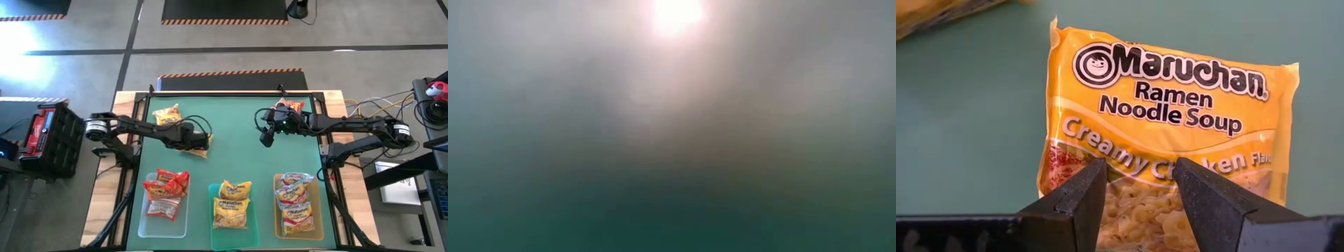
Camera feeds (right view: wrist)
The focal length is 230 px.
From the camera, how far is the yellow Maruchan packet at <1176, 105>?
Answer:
0.100 meters.
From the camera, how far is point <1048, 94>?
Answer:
0.099 meters.
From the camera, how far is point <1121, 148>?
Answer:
0.096 meters.
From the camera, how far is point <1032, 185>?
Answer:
0.129 meters.
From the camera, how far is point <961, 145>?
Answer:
0.129 meters.
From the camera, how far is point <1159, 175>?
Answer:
0.098 meters.
